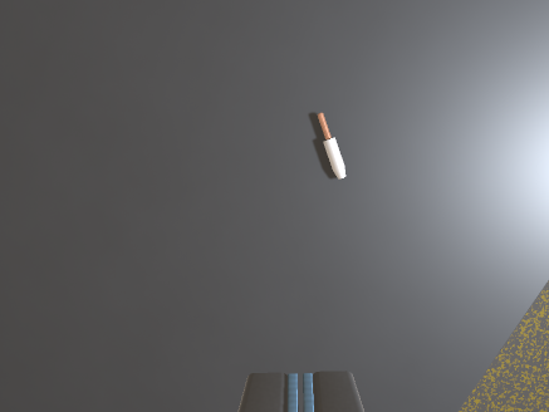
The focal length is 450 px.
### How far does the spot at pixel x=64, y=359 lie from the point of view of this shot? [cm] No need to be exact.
Roughly 33cm

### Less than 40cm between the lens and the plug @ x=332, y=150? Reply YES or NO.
YES

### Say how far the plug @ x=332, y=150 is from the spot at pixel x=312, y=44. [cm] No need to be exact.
Roughly 7cm

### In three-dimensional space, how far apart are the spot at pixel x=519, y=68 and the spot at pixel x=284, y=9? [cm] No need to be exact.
Roughly 16cm

